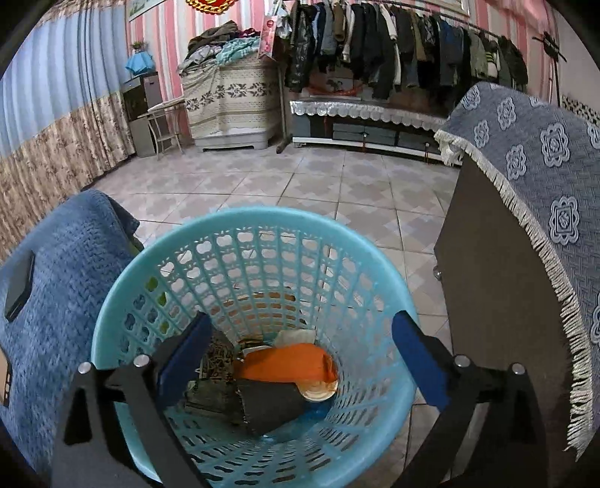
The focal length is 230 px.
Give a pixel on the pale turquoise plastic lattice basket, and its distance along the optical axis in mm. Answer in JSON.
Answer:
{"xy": [188, 240], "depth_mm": 219}

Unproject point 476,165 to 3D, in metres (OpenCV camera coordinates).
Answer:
(0.473, -0.218, 0.462)

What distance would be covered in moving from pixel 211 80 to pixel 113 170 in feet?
5.80

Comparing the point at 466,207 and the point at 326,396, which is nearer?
the point at 326,396

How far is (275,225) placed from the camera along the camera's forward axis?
236mm

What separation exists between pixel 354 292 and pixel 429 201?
124.6 cm

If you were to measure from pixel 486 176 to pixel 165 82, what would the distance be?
3062 millimetres

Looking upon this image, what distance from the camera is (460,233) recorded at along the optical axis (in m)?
0.58

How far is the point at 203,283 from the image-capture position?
26.2 cm

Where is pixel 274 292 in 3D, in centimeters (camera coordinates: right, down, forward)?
(-3.4, 5.9, 29.4)

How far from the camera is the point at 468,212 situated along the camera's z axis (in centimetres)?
53.0

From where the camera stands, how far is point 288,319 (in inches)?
12.57

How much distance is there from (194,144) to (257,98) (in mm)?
1079

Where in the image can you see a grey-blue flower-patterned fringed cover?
(525, 188)

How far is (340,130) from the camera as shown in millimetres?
1683

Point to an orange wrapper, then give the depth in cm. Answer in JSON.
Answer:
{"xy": [289, 366], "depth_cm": 28.5}

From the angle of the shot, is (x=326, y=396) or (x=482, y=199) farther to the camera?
(x=482, y=199)

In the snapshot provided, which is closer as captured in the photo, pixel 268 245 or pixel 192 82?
pixel 268 245

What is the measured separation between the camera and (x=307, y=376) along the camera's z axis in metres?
0.27

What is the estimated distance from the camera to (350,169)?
149.2 cm
